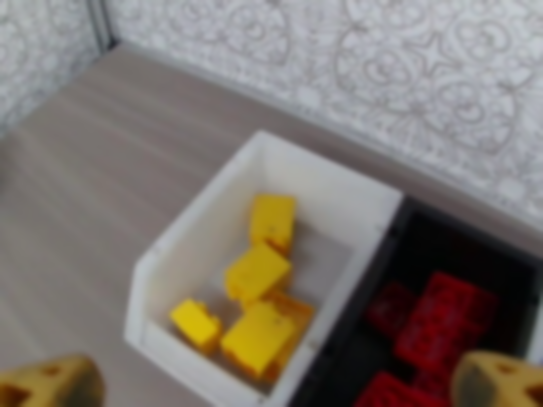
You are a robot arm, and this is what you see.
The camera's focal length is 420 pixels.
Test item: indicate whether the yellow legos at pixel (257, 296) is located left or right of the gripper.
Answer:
left
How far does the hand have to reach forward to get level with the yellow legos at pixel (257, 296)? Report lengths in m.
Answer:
0.156
